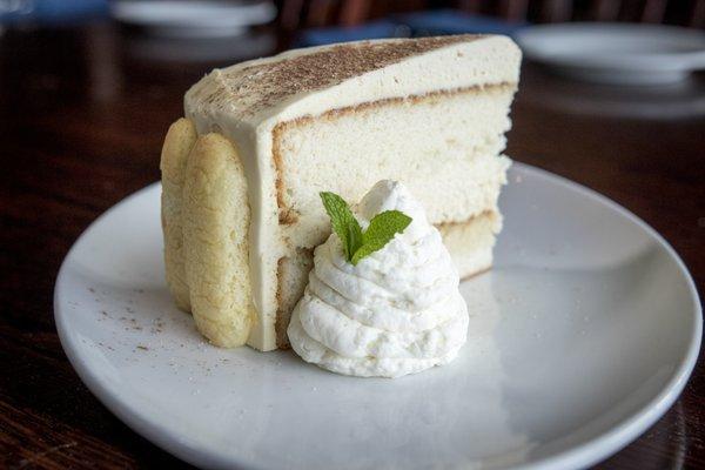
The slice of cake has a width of 8 centimeters.
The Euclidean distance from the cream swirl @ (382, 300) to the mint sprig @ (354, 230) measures 2 centimeters.
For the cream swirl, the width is 5 centimeters.
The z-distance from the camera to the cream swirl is 34 centimeters.
